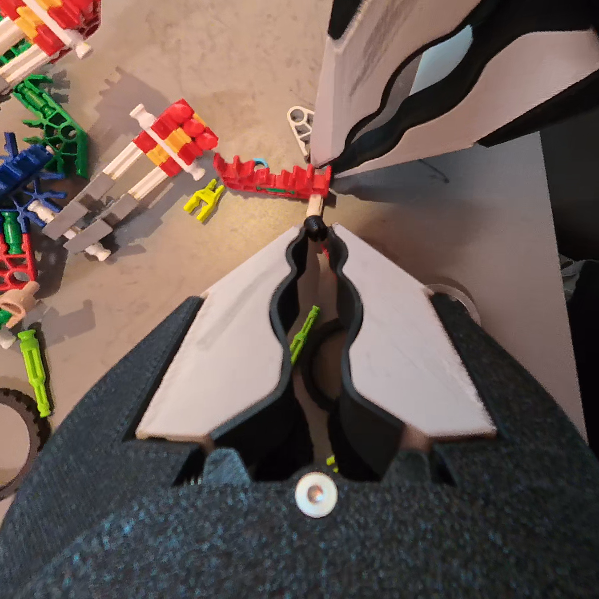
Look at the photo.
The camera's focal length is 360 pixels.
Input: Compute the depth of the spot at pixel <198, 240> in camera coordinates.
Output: That's 16.7 centimetres.
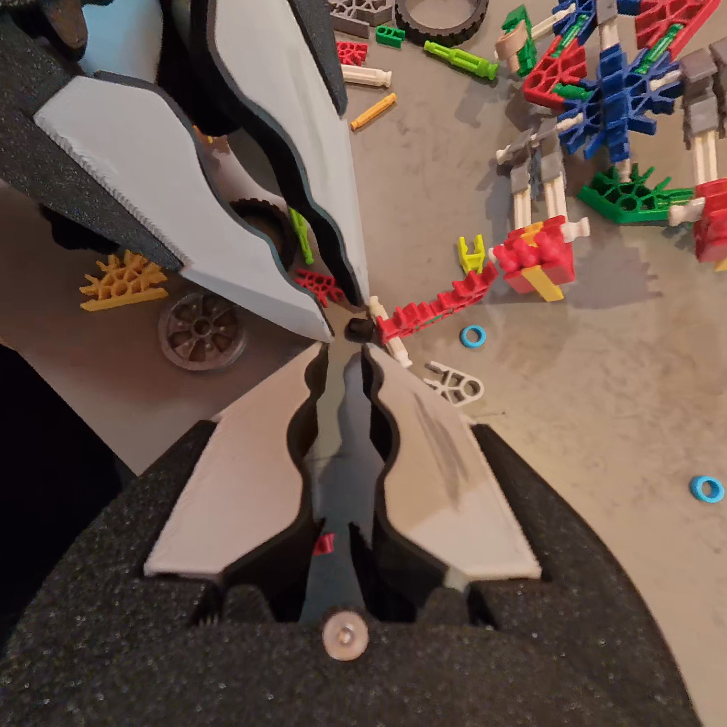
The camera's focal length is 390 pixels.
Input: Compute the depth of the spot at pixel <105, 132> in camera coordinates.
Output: That's 8.7 centimetres.
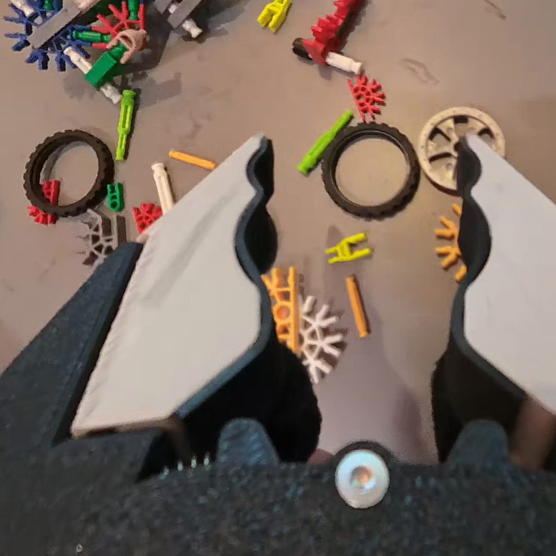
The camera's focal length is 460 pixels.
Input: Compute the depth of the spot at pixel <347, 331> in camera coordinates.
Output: That's 20.7 centimetres.
